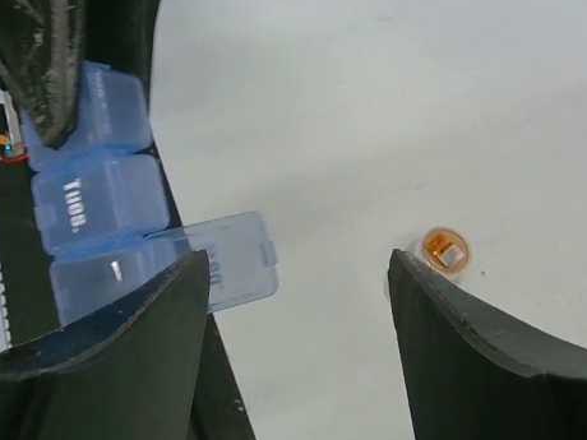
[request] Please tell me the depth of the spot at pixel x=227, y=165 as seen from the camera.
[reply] About 0.502 m from the camera.
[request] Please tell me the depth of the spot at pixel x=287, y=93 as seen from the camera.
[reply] It's roughly 0.546 m from the lens.
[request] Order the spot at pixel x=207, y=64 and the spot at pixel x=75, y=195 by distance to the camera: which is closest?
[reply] Should be the spot at pixel x=75, y=195.
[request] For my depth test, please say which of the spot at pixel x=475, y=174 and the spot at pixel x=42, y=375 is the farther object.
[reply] The spot at pixel x=475, y=174 is farther.
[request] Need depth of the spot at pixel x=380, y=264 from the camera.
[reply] Its depth is about 0.466 m.
